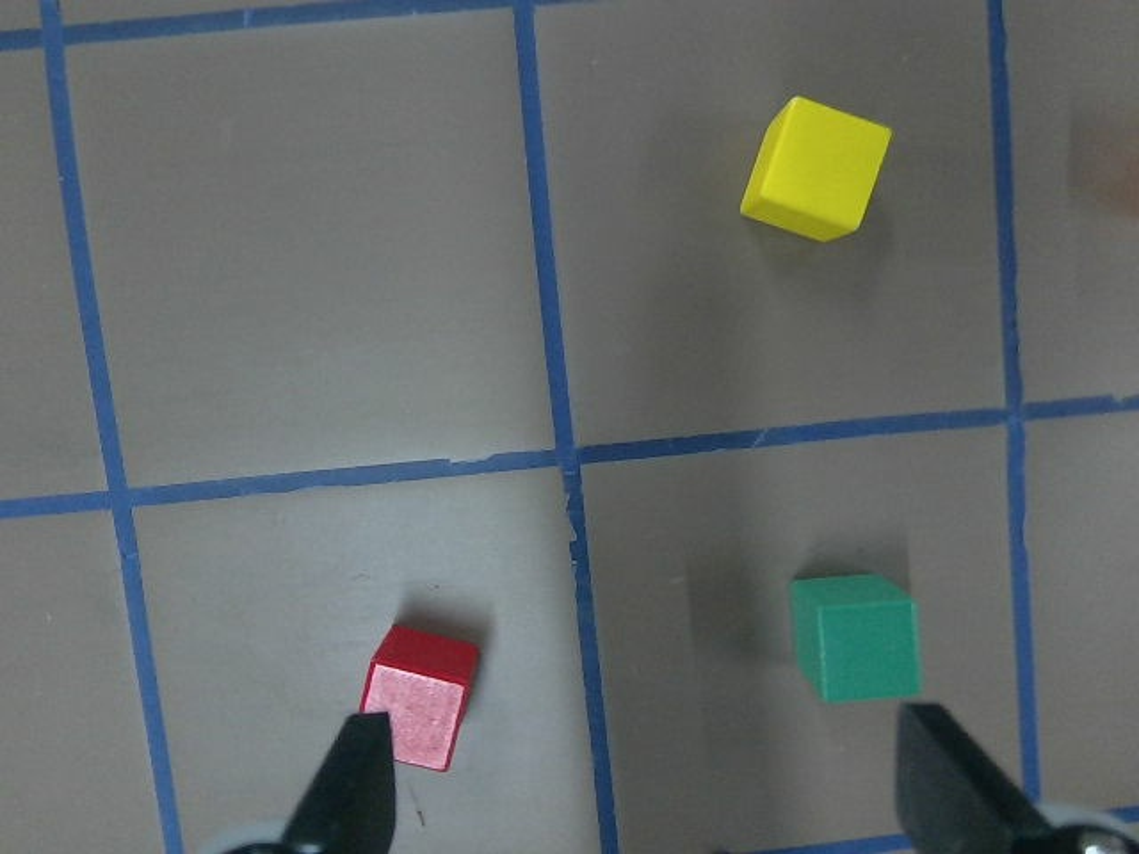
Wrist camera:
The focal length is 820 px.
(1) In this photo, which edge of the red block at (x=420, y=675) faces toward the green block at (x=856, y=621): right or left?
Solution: right
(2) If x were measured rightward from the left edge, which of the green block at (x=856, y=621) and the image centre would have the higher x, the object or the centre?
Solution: the object
